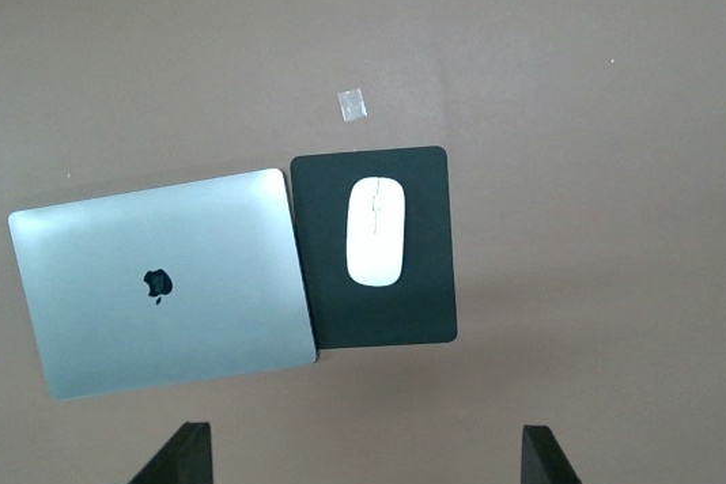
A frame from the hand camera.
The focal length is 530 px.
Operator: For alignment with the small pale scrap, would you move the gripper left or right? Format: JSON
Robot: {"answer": "left"}
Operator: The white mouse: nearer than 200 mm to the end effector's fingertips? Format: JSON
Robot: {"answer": false}
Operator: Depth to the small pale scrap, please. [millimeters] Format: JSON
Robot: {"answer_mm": 538}
